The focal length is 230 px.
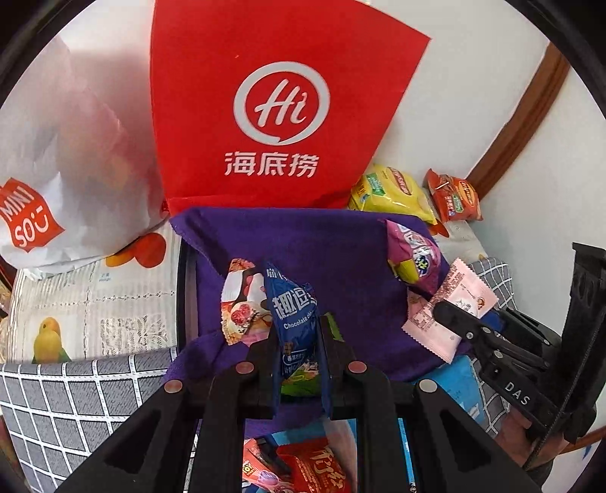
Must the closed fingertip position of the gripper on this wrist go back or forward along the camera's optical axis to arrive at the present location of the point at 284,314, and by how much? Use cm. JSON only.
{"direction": "back", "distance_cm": 3.0}

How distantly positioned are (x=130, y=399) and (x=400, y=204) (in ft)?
1.381

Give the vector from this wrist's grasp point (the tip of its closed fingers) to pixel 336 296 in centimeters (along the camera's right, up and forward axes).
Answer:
(4.2, -0.2, 12.1)

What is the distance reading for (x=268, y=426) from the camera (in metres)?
0.143

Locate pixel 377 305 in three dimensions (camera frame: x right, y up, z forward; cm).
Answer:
(9.2, -4.8, 25.7)

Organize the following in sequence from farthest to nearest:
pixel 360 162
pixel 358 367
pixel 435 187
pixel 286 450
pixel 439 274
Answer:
pixel 435 187
pixel 439 274
pixel 360 162
pixel 286 450
pixel 358 367

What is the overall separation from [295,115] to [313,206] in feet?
0.398

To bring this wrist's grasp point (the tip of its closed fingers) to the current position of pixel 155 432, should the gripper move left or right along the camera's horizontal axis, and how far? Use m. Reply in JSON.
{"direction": "left", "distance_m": 0.038}

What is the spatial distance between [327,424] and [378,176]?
341 millimetres

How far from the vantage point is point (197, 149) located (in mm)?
181

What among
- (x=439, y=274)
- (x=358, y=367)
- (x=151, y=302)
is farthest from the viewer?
(x=439, y=274)

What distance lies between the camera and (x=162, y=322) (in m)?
0.193

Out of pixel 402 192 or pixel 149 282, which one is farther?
pixel 402 192

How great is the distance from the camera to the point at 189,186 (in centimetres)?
21.2

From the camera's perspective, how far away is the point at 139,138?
0.188 meters

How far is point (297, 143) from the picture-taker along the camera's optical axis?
0.206 metres

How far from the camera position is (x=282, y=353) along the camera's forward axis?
9.3 cm

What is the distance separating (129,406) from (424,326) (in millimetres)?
260

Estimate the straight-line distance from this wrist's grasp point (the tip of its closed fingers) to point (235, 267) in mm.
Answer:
80

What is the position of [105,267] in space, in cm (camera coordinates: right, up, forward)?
(-22.3, -0.5, 20.1)

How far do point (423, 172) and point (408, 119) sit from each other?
0.532ft

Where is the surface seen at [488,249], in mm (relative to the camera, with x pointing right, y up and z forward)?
(541, 39, 499)

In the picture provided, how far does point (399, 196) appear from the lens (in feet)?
1.107

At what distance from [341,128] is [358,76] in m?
0.059

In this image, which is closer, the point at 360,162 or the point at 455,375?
the point at 455,375

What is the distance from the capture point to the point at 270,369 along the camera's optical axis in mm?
75
